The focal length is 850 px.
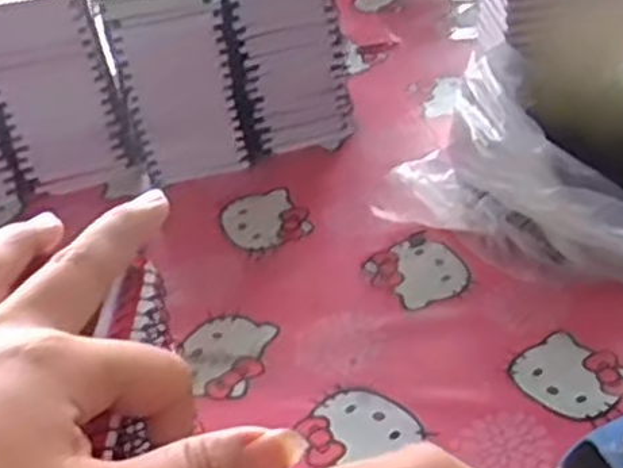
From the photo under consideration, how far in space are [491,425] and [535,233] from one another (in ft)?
0.559

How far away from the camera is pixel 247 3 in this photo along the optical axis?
29.89 inches

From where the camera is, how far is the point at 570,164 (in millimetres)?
643

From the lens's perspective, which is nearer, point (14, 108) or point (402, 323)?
point (402, 323)

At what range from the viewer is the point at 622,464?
0.471 m

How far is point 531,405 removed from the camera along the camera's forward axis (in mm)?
567

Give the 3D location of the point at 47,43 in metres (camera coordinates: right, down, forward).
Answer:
(-0.214, -0.155, 0.751)

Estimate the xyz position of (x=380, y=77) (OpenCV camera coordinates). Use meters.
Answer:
(0.076, -0.170, 0.936)

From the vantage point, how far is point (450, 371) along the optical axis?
59.9 cm

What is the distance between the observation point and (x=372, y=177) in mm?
798

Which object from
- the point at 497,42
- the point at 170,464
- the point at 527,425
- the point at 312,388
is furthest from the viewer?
the point at 497,42

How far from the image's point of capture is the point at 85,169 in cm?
83.1

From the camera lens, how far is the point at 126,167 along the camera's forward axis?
835 millimetres

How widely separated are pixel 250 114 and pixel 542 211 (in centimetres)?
31.0

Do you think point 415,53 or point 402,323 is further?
point 415,53

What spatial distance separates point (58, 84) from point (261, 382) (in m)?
0.331

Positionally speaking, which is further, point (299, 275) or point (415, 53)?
point (415, 53)

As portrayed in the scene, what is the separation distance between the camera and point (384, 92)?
0.905 m

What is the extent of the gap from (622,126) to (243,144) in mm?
346

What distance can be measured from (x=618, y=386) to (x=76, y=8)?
529mm

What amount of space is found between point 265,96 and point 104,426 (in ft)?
1.943

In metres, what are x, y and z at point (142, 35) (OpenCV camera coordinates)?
(-0.136, -0.161, 0.734)

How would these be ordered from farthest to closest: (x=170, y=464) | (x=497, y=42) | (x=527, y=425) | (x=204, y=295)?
(x=497, y=42) → (x=204, y=295) → (x=527, y=425) → (x=170, y=464)
